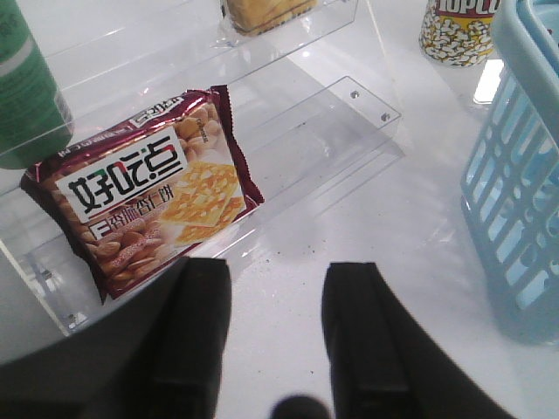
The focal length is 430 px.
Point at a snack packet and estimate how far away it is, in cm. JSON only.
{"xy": [138, 192], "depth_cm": 29.0}
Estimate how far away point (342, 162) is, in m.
0.43
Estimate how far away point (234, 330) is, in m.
0.33
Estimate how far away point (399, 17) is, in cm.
58.5
